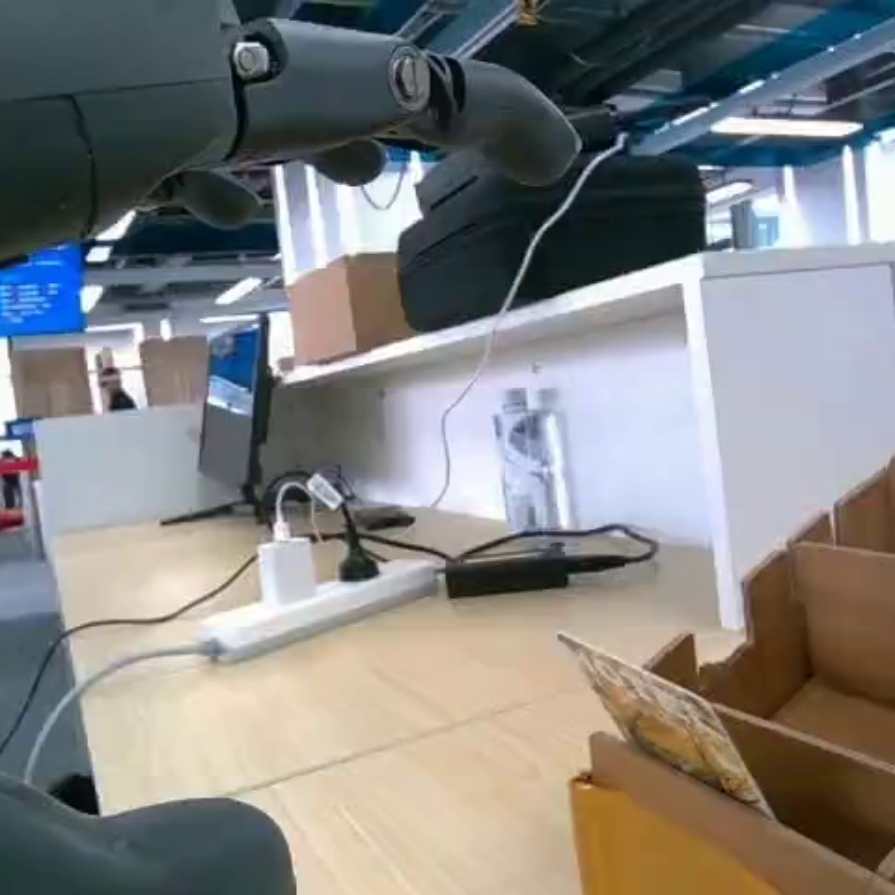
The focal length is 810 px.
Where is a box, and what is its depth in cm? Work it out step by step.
Location: (347, 316)
Opposite edges: (335, 262), (356, 353)
Apparent size = √((356 − 335)² + (353 − 262)²) = 93 px
True size ≈ 11.5 cm
Depth = focal length × true size ÷ apparent size = 810 × 11.5 ÷ 93 = 100.2 cm
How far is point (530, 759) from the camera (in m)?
0.39
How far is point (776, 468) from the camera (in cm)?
52.1
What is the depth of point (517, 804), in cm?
34.4
